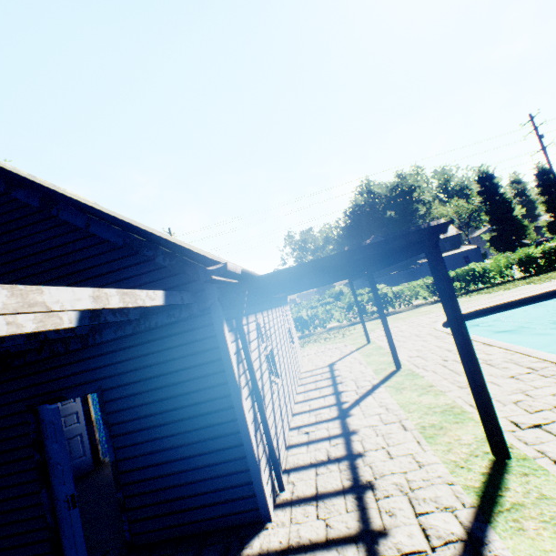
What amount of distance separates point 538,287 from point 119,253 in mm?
19572

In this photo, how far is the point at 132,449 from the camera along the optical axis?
4.17m

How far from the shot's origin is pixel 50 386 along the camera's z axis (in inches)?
173

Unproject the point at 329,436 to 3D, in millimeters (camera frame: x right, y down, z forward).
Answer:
(1009, 3071, 5679)

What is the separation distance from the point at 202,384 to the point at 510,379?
6.10 m

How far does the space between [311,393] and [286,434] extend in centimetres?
257

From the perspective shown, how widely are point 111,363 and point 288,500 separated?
321 centimetres

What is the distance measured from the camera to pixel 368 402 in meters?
6.73

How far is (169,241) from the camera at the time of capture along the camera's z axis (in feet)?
12.4

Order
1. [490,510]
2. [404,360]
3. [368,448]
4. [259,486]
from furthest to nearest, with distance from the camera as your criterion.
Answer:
[404,360]
[368,448]
[259,486]
[490,510]

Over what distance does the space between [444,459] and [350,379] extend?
4733 millimetres

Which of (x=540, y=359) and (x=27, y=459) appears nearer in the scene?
(x=27, y=459)

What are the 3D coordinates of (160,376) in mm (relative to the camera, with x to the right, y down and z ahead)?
(-1671, 1402, 4186)

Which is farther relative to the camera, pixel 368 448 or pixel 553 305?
pixel 553 305

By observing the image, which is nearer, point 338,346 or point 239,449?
point 239,449

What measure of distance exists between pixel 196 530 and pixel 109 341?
2.84 m

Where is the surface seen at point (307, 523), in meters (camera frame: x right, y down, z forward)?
(0.36, 3.05, 3.65)

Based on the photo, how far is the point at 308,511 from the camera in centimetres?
385

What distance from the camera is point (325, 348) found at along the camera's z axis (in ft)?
48.3

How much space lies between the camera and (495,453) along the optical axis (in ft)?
12.5

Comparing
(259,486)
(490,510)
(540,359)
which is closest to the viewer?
(490,510)

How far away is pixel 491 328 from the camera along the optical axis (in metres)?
13.7

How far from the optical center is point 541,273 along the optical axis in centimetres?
1938
